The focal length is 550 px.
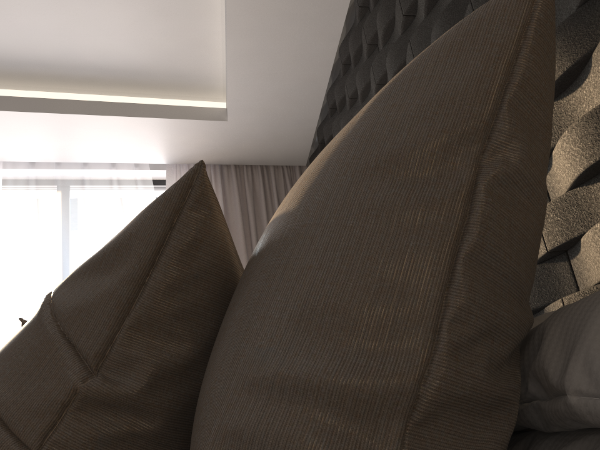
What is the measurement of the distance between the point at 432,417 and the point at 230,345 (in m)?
0.18

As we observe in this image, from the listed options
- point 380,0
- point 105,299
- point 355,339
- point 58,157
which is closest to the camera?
point 355,339

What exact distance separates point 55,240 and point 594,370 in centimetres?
339

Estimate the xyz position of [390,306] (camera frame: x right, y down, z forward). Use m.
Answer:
(0.07, 0.06, 0.42)

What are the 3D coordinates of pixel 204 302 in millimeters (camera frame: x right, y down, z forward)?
(-102, 84, 616)

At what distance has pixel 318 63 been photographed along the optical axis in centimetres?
288

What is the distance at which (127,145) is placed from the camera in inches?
135

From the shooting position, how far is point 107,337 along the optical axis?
59 centimetres

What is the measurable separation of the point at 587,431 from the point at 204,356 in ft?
1.29

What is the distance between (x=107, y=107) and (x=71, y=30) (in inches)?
19.2

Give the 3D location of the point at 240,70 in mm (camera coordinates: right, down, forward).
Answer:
(-301, -791, 2870)

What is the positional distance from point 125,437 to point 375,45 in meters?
2.04

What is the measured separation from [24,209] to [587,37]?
10.5 ft

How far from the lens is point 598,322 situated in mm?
416

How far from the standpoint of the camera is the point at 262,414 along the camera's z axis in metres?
0.41

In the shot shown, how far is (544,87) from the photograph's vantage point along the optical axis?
0.48 m

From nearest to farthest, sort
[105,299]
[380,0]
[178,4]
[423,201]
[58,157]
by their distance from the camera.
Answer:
[423,201] < [105,299] < [380,0] < [178,4] < [58,157]

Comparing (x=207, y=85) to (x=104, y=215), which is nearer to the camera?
(x=207, y=85)

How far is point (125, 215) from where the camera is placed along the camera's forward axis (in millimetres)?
3542

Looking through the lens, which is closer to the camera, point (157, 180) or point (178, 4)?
point (178, 4)

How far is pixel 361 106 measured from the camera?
253 centimetres

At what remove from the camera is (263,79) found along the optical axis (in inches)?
117

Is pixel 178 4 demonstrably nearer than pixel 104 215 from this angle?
Yes
